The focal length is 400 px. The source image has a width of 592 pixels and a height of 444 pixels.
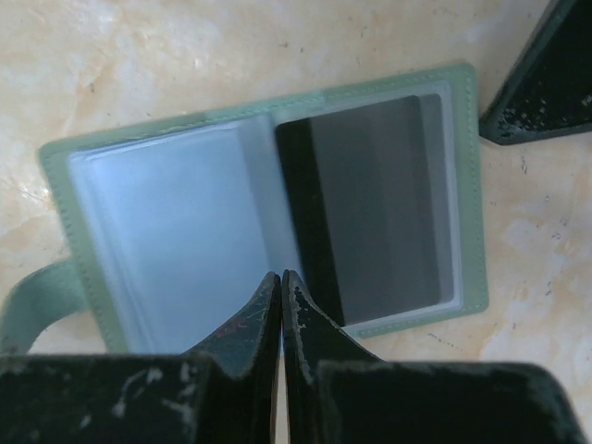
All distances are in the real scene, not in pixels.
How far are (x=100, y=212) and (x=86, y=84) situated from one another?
0.044 metres

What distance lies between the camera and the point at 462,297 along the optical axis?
0.181m

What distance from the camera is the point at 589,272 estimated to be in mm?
189

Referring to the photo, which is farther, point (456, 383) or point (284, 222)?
point (284, 222)

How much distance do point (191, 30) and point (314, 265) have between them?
0.098m

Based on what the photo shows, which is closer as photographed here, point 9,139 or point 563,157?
point 9,139

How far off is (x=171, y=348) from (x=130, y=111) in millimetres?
94

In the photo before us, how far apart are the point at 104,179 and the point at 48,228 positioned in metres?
0.028

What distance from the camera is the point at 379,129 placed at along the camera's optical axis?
0.154m

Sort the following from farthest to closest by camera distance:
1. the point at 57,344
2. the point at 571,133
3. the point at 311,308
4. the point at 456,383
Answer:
the point at 57,344, the point at 571,133, the point at 311,308, the point at 456,383

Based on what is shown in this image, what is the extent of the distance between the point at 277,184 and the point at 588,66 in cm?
10.4

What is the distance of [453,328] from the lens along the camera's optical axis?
0.185 metres

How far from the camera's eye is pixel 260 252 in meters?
0.159

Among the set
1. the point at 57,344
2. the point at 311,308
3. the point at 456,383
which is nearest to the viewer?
the point at 456,383

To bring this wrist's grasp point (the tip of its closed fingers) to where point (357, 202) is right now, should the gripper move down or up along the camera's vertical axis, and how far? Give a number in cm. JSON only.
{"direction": "up", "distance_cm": 2.9}

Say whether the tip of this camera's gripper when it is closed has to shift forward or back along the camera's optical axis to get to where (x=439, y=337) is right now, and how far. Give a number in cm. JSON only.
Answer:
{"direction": "forward", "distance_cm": 3.6}

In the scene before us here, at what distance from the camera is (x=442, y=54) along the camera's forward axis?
0.151 m

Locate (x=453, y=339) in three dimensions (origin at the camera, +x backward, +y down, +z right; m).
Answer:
(-0.187, 0.055, 0.074)

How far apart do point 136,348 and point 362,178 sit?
0.114m

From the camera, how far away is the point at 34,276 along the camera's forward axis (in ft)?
0.485

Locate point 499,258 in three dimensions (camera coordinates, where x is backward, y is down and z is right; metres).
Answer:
(-0.179, 0.016, 0.091)

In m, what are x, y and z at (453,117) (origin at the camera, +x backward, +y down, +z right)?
(-0.157, -0.041, 0.062)

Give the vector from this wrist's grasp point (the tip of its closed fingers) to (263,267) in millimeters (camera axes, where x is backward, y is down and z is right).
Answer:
(-12, -3, -8)

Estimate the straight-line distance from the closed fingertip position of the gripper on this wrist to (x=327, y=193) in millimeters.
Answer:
38

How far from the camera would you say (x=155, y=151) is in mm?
143

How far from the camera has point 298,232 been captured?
15.9 centimetres
